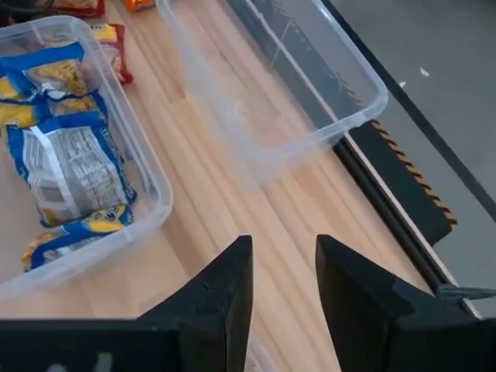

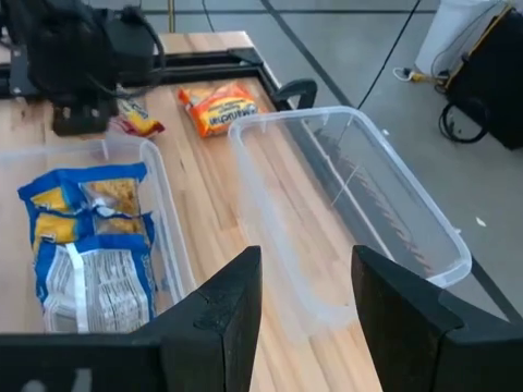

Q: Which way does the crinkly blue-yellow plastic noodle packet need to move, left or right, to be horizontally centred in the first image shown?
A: Right.
